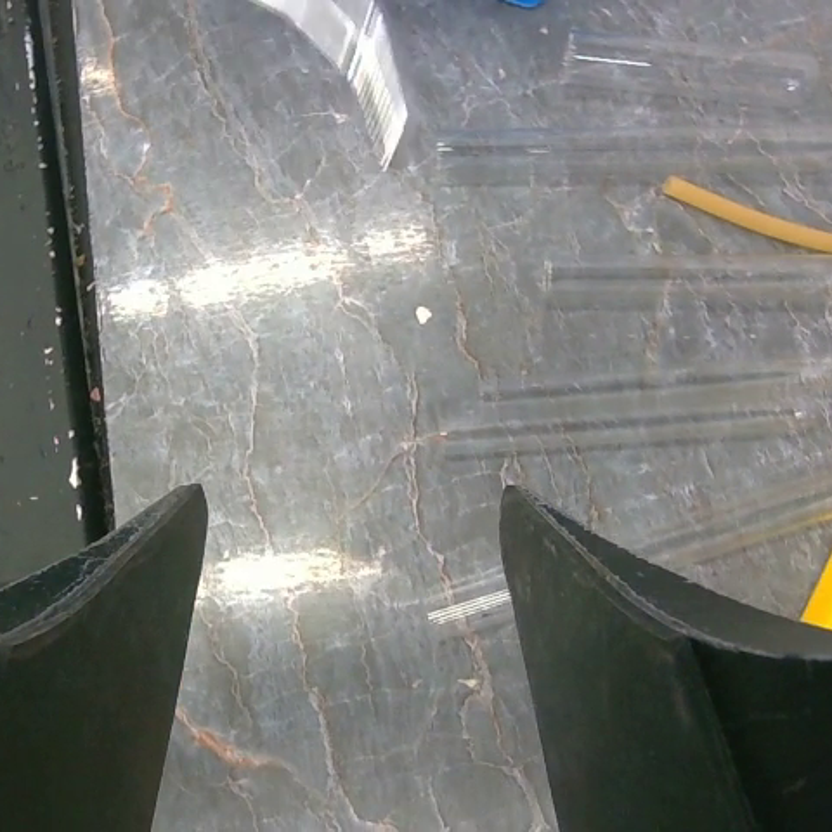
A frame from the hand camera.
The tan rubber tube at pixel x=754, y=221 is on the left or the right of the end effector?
For the tan rubber tube at pixel x=754, y=221, it's right.
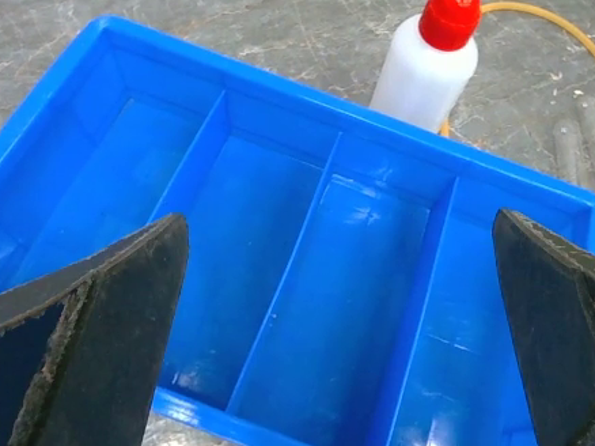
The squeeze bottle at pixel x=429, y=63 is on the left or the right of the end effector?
For the squeeze bottle at pixel x=429, y=63, it's right.
